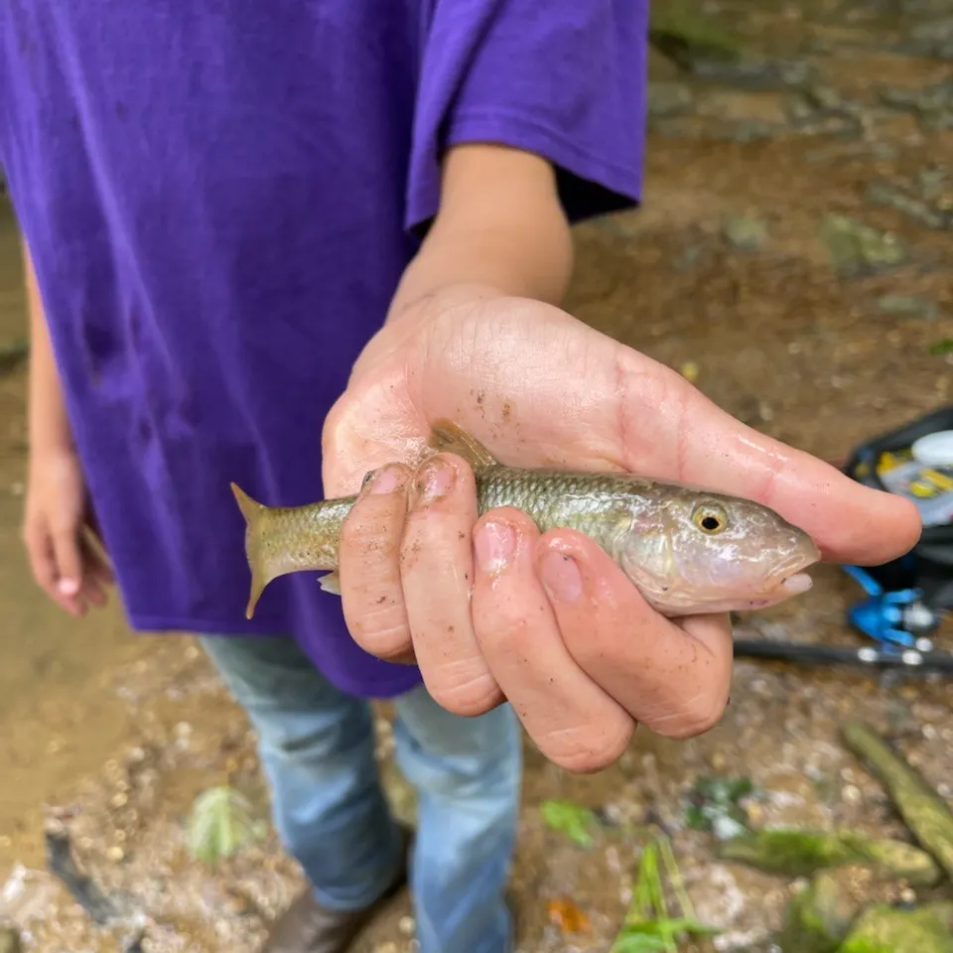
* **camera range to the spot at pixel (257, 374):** 36.1 centimeters
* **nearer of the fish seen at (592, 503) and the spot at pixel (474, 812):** The fish seen at (592, 503)
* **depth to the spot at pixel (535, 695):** 28.6 centimeters
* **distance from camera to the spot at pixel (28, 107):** 35.3 centimeters
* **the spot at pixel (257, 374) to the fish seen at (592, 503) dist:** 10.4 centimeters
